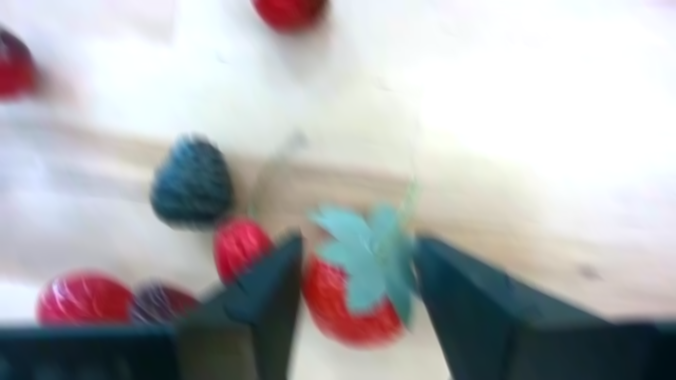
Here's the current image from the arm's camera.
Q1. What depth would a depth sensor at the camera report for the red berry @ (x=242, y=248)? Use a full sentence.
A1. From the viewpoint of this photo, the red berry @ (x=242, y=248) is 10.3 cm away.

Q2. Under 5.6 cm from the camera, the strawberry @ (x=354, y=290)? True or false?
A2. False

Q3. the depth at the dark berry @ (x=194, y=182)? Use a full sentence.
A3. The photo places the dark berry @ (x=194, y=182) at a depth of 10.1 cm.

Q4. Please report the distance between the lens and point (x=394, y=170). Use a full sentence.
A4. The z-distance from the camera to point (x=394, y=170) is 11.6 cm.

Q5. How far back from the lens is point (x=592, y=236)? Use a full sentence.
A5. Relative to the camera, point (x=592, y=236) sits at a depth of 11.5 cm.

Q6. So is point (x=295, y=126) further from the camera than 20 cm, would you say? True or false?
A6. False

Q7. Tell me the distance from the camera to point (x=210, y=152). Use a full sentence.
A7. The photo places point (x=210, y=152) at a depth of 10.7 cm.

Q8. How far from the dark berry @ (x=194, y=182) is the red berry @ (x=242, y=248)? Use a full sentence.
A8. The distance from the red berry @ (x=242, y=248) to the dark berry @ (x=194, y=182) is 2.4 cm.

